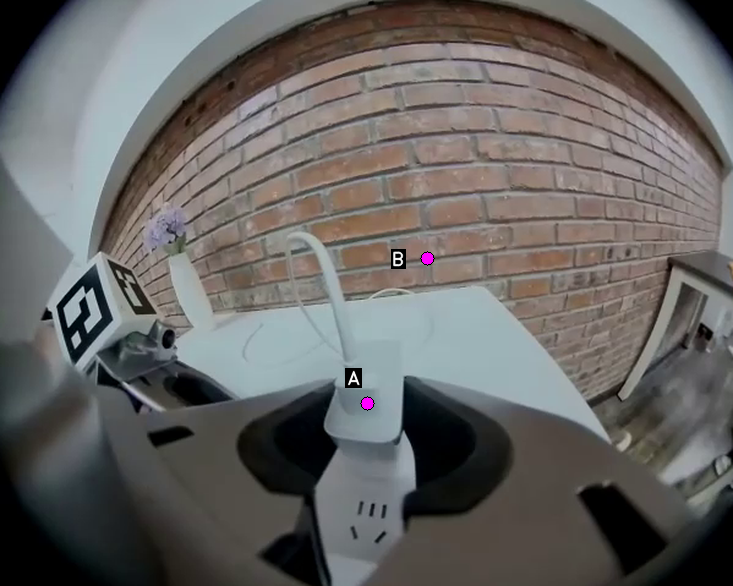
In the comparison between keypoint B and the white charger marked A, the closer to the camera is the white charger marked A.
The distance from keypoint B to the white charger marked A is 33 centimeters.
